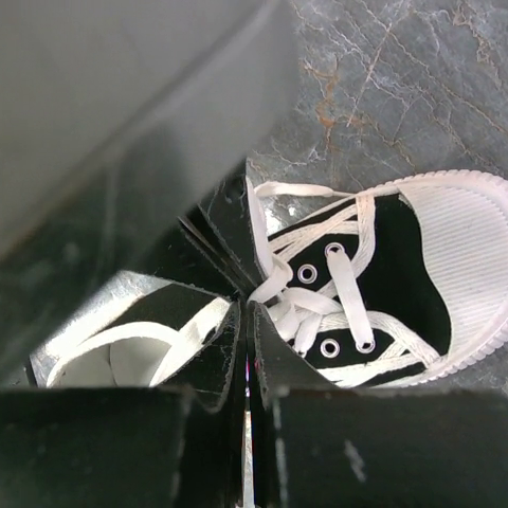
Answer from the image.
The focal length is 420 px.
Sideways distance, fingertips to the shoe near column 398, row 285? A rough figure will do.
Laterally, the shoe near column 398, row 285 lies away from the gripper tips by 7cm right.

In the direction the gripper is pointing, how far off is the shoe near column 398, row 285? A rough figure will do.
The remaining forward travel before the fingers are even with the shoe near column 398, row 285 is 3cm.

